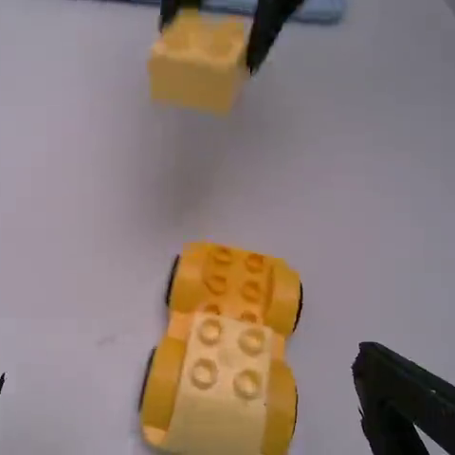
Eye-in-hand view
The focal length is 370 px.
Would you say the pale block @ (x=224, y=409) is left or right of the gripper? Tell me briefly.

Looks like right.

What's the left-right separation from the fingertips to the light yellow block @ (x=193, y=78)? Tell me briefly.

Best guess: 0.2 in to the right.

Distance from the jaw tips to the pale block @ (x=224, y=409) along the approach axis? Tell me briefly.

About 0.7 in, forward only.

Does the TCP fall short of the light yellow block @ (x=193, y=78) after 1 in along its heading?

Yes.

